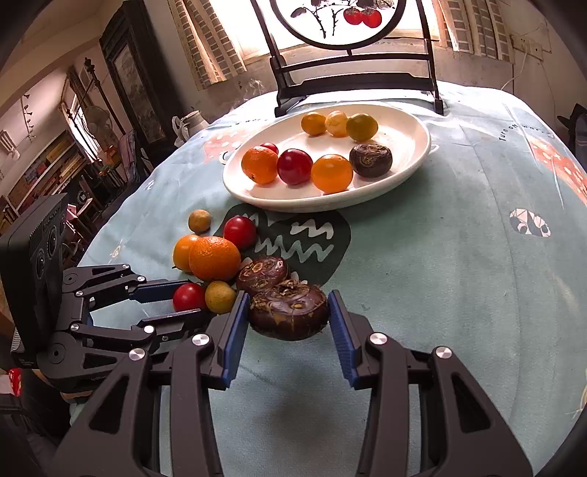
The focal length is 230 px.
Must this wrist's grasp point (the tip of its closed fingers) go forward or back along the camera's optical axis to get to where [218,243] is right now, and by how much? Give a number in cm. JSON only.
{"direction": "forward", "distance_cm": 4.5}

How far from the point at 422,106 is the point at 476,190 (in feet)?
0.899

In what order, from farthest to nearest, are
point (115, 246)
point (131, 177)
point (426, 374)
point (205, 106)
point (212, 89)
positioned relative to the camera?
1. point (131, 177)
2. point (205, 106)
3. point (212, 89)
4. point (115, 246)
5. point (426, 374)

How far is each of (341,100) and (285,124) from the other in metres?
0.186

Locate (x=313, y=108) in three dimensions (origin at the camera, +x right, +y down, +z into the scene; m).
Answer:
(0.048, -0.280, 0.424)

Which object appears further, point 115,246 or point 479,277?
point 115,246

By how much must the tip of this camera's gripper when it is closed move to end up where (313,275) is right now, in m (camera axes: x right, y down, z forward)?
(0.016, -0.009, 0.041)

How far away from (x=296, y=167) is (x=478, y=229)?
182 mm

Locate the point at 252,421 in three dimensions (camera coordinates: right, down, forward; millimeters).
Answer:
(-24, 115, 106)

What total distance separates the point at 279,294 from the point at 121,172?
3257mm

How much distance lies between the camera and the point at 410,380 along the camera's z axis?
62 mm

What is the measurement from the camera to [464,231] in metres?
0.143

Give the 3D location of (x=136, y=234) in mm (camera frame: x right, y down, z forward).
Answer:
(-252, -8, 305)

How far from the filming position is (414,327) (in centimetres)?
11.7

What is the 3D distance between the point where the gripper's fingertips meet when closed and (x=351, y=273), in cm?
5.3

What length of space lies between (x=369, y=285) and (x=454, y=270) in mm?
64

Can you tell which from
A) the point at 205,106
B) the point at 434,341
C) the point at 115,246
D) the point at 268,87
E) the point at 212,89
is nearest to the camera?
the point at 434,341

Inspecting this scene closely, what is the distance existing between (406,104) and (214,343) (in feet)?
1.542

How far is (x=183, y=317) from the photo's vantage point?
0.476 feet

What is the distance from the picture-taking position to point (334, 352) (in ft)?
0.417

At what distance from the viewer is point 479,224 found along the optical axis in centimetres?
13.9

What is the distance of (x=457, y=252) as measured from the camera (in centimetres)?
13.5

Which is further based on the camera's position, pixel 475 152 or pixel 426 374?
pixel 475 152

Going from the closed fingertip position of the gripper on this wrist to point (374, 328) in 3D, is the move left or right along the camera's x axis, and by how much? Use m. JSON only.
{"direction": "right", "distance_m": 0.051}

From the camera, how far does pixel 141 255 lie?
10.32 inches

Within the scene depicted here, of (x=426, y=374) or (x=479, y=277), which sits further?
(x=479, y=277)

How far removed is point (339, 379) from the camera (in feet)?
0.375
